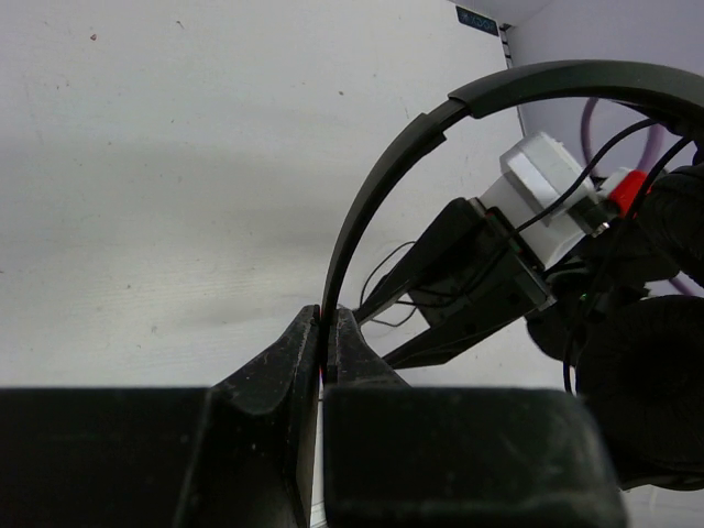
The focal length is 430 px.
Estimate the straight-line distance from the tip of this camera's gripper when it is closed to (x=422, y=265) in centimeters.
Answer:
13.7

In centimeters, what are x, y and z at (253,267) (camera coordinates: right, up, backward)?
(-9.6, 0.0, -45.9)

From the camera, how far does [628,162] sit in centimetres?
69.7

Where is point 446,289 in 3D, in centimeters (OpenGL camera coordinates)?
(7.0, -1.5, -29.6)

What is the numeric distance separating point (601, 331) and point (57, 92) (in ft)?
1.523

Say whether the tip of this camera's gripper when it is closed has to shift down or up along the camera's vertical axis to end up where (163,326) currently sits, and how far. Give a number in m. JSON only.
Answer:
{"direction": "down", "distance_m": 0.037}

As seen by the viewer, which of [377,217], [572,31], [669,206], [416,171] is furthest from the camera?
[572,31]

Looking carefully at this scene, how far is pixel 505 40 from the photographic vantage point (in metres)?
0.824

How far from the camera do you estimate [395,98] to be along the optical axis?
2.030ft

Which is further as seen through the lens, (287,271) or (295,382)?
(287,271)

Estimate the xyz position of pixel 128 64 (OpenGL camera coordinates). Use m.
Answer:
(-0.216, 0.204, -0.429)

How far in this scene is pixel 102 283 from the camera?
38.2cm

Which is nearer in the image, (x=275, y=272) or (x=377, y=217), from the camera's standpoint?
(x=275, y=272)

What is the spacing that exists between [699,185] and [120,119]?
0.449 m

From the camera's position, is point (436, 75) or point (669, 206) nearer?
point (669, 206)

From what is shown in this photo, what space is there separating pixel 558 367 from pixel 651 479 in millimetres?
610

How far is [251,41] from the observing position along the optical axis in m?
0.509

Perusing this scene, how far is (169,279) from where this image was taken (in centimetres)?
41.2

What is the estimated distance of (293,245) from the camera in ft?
1.605

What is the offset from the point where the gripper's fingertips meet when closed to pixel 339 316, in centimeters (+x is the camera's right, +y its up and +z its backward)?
(0.4, 0.2, 1.8)

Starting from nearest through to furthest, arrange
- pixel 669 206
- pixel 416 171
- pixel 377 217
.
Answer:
pixel 669 206 < pixel 377 217 < pixel 416 171

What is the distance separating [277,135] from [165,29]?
159mm

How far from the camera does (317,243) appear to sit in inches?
19.92

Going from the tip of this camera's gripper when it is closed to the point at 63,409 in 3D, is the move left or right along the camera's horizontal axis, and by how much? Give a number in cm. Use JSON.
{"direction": "left", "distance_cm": 1.7}

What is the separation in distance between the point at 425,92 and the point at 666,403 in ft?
1.954

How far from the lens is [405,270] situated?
0.279 meters

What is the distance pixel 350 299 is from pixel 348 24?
15.17 inches
